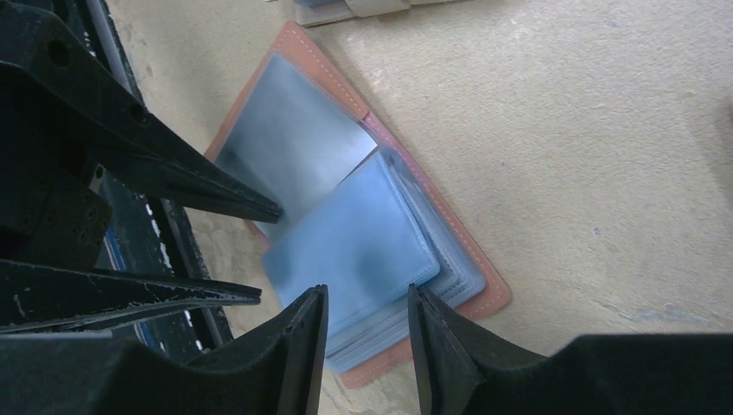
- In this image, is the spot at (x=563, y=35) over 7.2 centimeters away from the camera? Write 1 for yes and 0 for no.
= 1
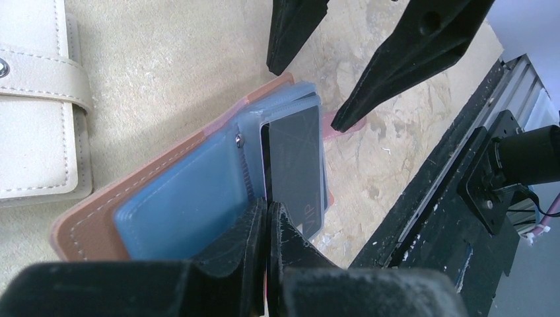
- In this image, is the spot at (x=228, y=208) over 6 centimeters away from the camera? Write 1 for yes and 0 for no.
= 1
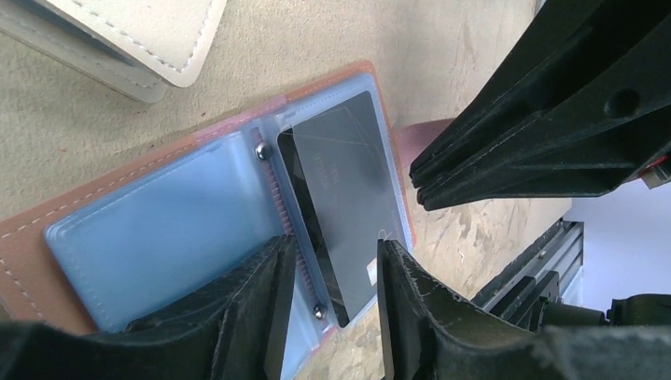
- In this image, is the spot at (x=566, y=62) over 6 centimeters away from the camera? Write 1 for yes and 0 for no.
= 1
